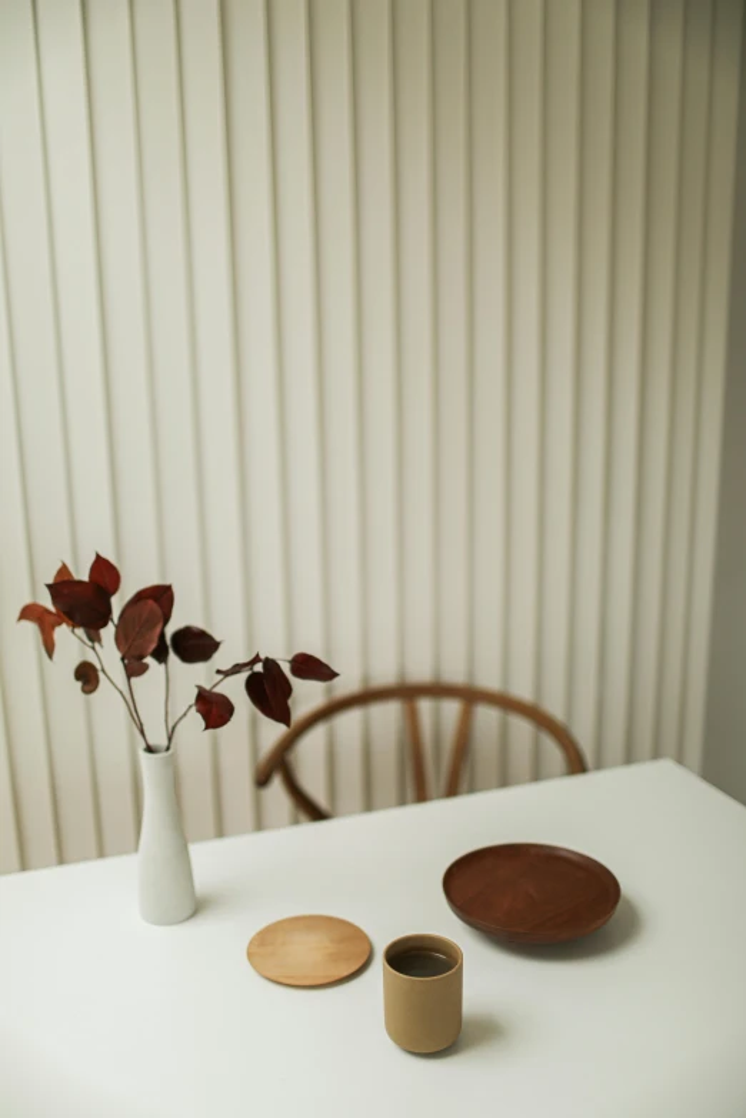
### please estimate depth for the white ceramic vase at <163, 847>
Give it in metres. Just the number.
1.34

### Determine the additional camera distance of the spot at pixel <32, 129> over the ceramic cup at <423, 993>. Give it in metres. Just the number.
0.56

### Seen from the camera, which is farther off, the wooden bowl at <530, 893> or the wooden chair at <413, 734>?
wooden chair

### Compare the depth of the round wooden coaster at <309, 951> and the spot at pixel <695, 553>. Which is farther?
spot at pixel <695, 553>

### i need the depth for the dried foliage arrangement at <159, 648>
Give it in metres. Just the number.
1.36

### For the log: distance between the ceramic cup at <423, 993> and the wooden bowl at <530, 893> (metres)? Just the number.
0.27

